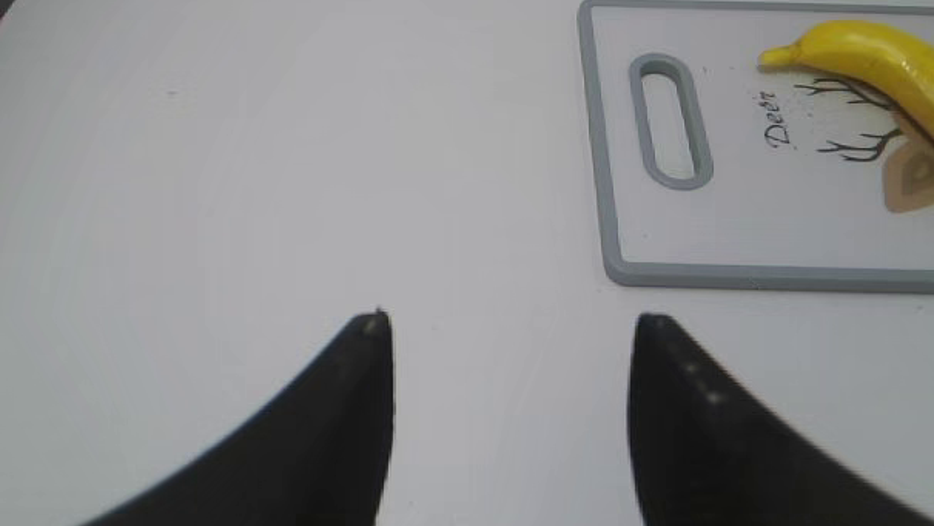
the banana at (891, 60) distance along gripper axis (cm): 35
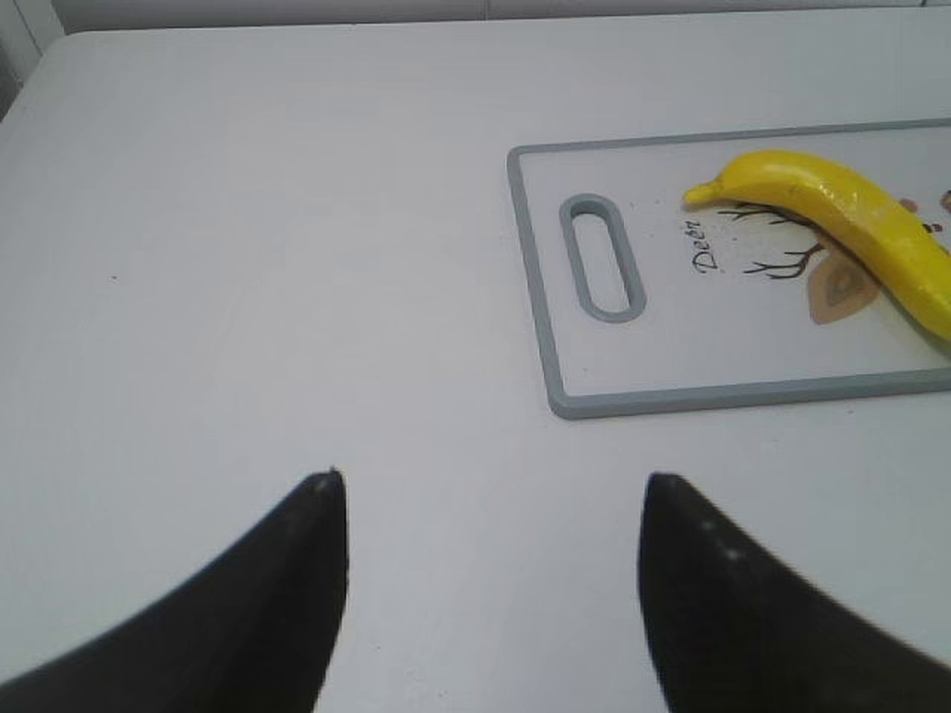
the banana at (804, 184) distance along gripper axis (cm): 36
